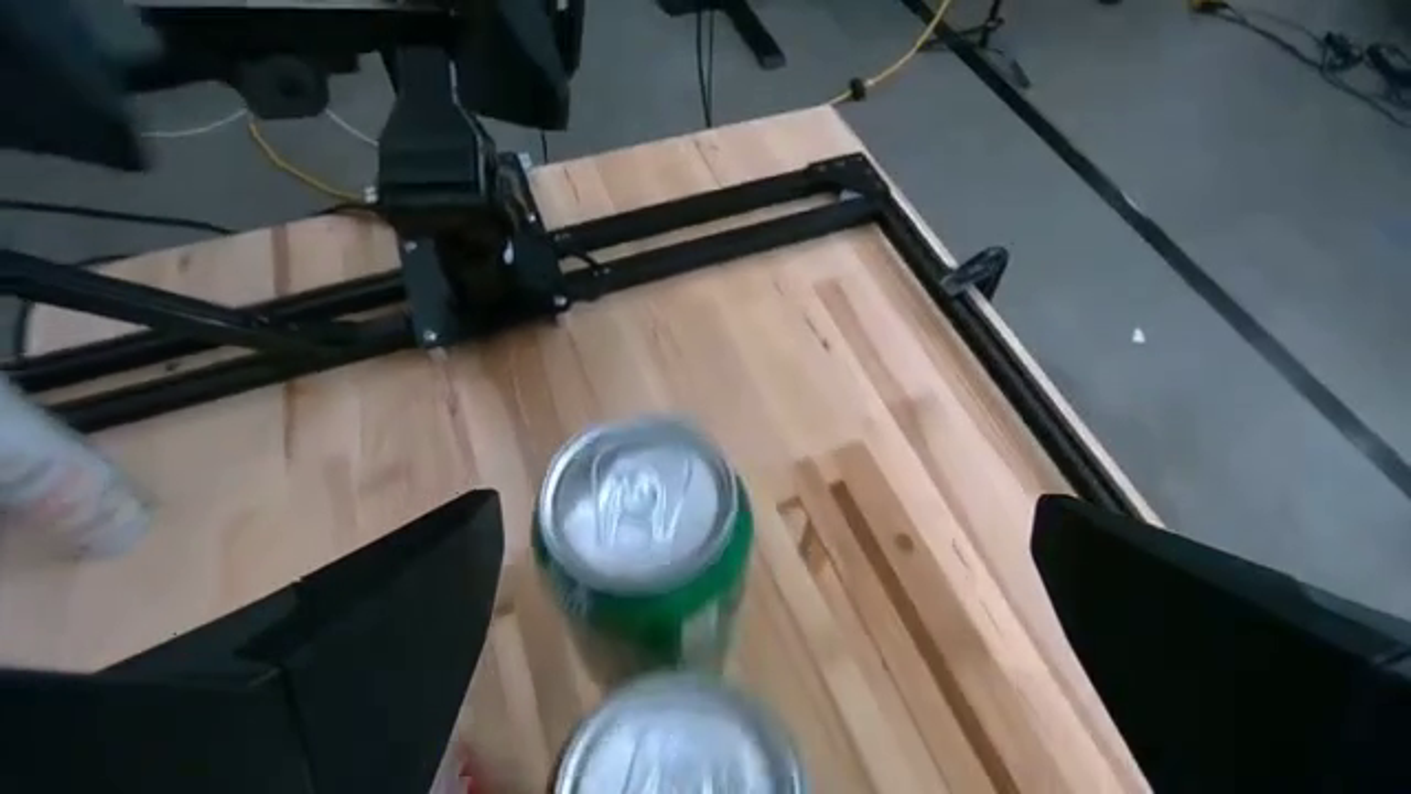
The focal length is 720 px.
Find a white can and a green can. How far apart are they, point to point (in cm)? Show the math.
White can: pixel (71, 499), depth ≈ 42.7 cm
Green can: pixel (644, 526), depth ≈ 19.1 cm
Gap across the image ≈ 37.3 cm
Depth gap = 42.7 - 19.1 = 23.6 cm
Total distance = √(gap across the image² + depth gap²) = √(37.3² + 23.6²) = 44.1 cm
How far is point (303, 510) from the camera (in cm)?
49.9
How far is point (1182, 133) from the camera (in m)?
2.19
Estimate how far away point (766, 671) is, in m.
0.29
